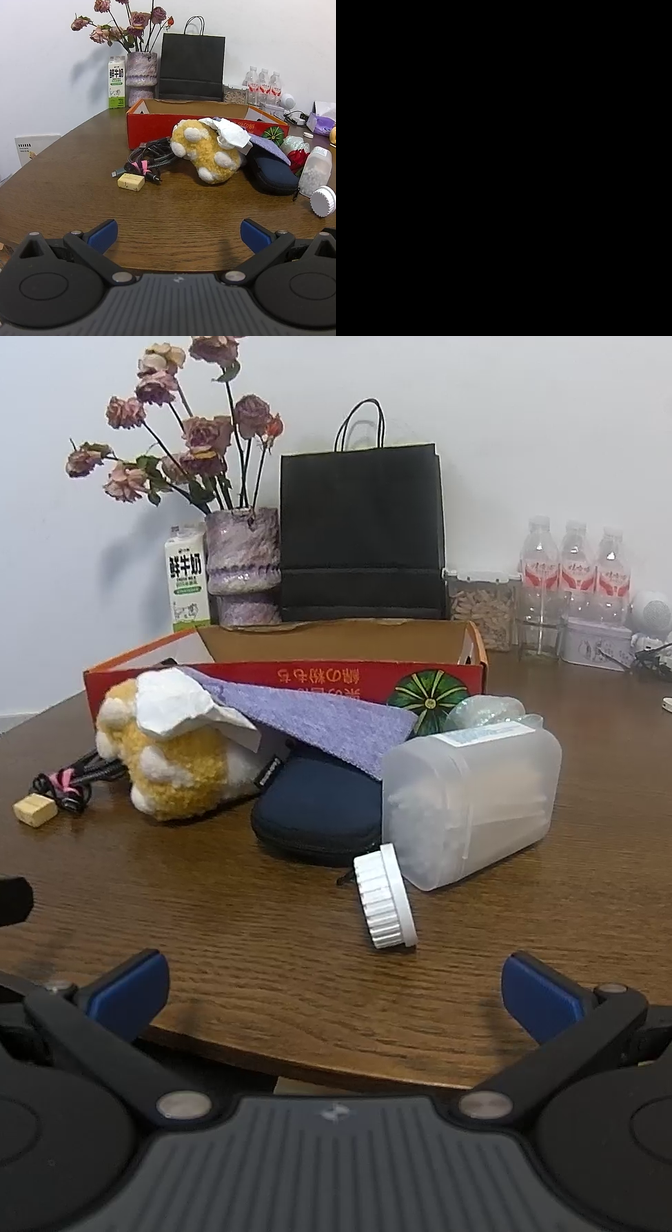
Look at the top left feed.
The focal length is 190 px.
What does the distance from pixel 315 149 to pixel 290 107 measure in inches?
26.54

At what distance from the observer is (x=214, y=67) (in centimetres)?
68.3

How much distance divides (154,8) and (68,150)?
1.945 ft

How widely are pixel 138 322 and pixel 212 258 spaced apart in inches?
5.45

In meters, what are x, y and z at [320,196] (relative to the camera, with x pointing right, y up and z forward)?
(0.196, -0.035, 0.190)

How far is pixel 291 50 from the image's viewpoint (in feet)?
2.23

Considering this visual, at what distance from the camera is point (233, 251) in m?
0.17

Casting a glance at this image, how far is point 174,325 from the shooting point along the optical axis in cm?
3.7

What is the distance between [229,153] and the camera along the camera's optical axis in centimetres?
23.7

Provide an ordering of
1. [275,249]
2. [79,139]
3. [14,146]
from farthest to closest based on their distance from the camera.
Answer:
[14,146]
[79,139]
[275,249]

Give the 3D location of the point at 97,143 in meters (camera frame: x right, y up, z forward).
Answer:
(-0.159, 0.056, 0.412)

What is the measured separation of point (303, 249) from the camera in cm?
7.5

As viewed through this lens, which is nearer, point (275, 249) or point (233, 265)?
point (275, 249)

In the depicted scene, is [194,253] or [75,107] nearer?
[194,253]

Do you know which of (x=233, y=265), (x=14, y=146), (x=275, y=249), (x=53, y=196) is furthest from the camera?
(x=14, y=146)

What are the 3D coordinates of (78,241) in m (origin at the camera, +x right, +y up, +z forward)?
(-0.044, -0.036, 0.082)

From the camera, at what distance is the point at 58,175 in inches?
11.29

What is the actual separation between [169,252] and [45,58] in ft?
3.76

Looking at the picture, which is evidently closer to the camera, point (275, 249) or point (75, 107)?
point (275, 249)

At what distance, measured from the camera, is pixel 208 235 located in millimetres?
186

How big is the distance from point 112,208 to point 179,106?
1.310 ft

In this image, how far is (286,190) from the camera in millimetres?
232

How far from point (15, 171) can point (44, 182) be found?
4.213 ft
